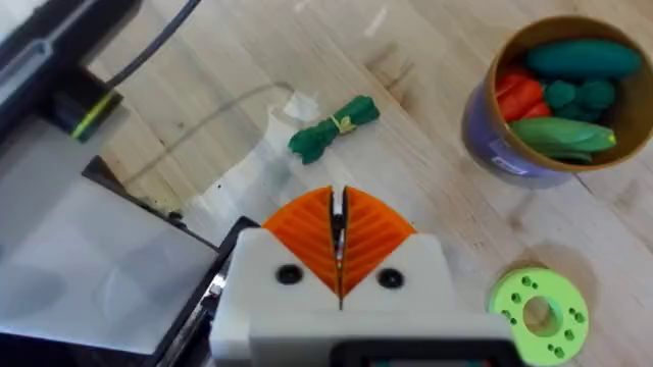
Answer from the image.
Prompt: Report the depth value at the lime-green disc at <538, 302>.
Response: Approx. 14.7 inches.

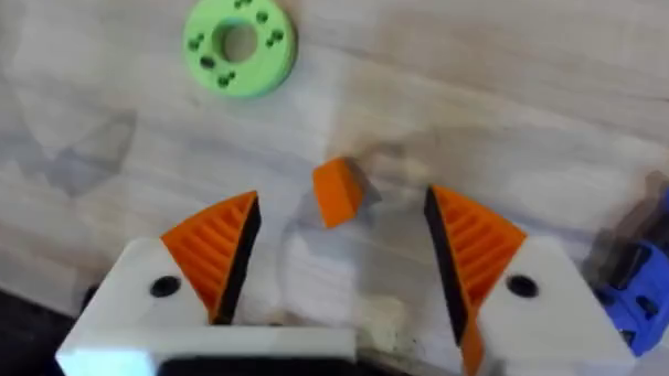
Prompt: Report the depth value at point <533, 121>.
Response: Approx. 12.2 inches.

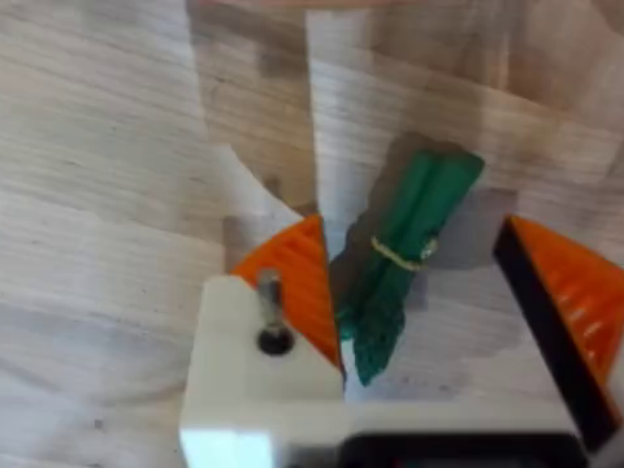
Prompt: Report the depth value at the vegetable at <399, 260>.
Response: Approx. 7.7 inches.

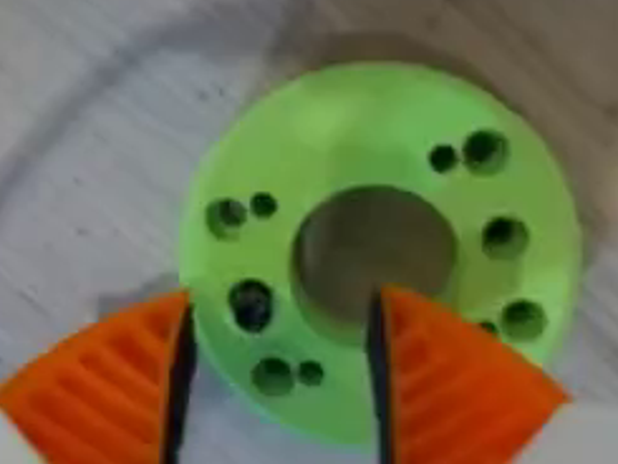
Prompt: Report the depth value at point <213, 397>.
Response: Approx. 9.2 inches.

